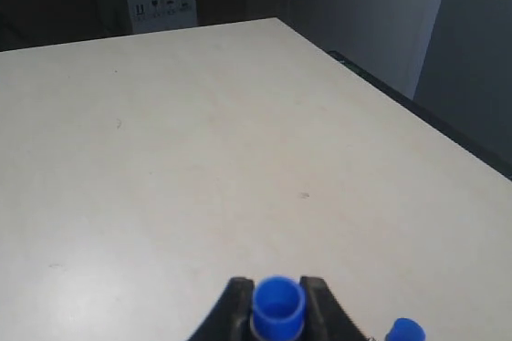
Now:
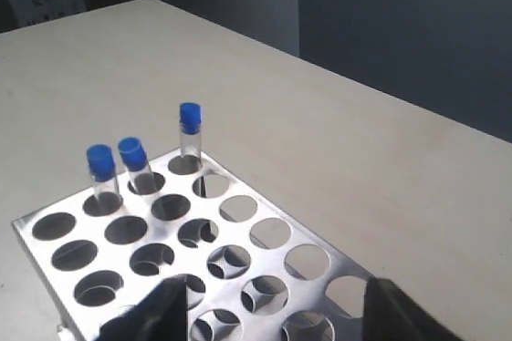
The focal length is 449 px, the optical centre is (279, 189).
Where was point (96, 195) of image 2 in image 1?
out of view
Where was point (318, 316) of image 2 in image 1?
out of view
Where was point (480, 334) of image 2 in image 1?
out of view
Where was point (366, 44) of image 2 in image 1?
[500, 105]
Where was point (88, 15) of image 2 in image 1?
[205, 31]
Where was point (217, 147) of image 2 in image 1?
[351, 258]
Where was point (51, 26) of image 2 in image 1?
[166, 38]
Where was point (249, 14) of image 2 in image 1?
[362, 38]
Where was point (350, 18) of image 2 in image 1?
[486, 73]
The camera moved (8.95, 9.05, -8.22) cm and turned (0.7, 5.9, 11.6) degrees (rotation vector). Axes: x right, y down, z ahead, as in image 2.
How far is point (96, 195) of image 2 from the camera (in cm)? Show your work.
Same point in image 1: out of view, so can't triangulate
Estimated depth ≈ 24.4 cm
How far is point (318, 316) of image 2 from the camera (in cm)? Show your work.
Same point in image 1: out of view, so can't triangulate
Estimated depth ≈ 19.0 cm
